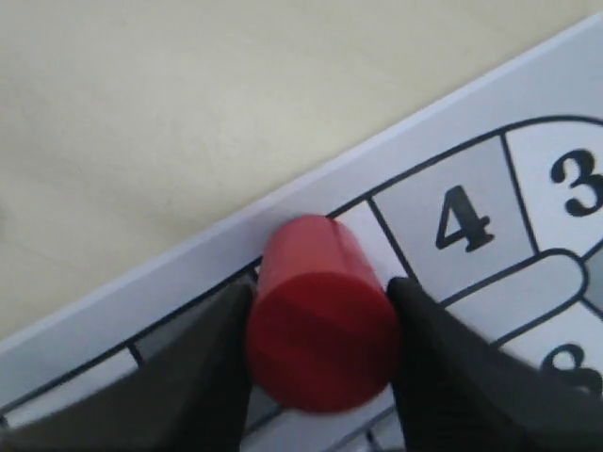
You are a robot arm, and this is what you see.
Which is nearest the camera out of the point at (435, 350) and the point at (413, 28)? Answer in a sentence.

The point at (435, 350) is nearer the lens.

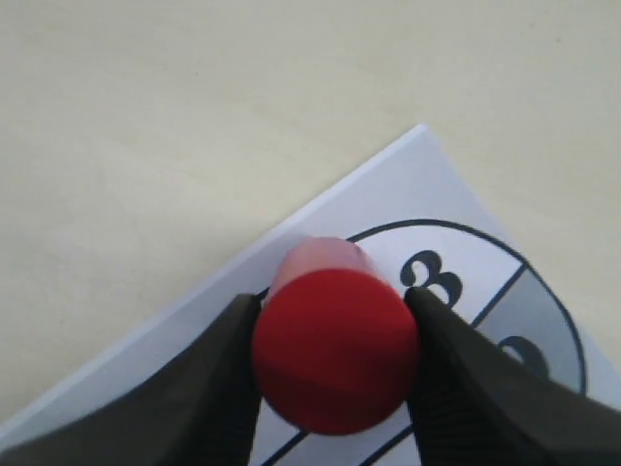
Which is nearest the camera out of the point at (80, 451) and the point at (618, 302)? Answer in a sentence.

The point at (80, 451) is nearer the lens.

